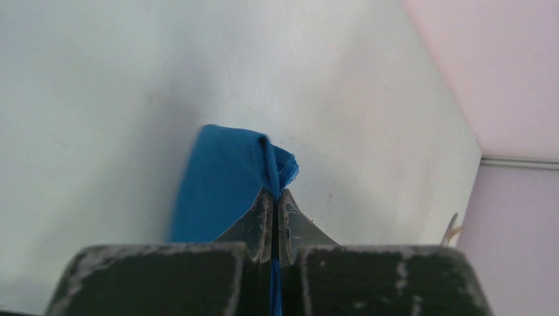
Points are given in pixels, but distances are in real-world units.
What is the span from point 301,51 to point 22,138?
35.2 cm

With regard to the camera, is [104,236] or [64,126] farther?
[104,236]

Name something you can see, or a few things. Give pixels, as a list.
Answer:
- napkin (220, 178)

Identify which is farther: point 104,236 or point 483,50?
point 483,50

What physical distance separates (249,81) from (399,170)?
0.415m

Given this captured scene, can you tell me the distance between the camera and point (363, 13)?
0.513 meters

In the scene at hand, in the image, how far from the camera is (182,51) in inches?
12.84

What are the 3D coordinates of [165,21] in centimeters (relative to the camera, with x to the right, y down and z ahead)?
(-12.8, -15.4, 31.3)

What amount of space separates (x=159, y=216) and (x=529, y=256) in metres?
0.948

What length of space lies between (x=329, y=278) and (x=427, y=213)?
31.53 inches

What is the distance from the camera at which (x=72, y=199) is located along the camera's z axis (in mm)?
276

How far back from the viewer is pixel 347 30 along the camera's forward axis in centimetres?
49.1

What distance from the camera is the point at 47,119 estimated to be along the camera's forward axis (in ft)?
0.850

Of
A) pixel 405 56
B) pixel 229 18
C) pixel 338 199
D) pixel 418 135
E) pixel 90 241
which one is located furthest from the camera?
pixel 418 135

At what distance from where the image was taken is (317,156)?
472mm

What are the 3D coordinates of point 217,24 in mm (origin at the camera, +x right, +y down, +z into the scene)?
(-78, -168, 349)

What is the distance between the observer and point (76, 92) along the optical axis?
27.0 centimetres

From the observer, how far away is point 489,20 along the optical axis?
548 mm
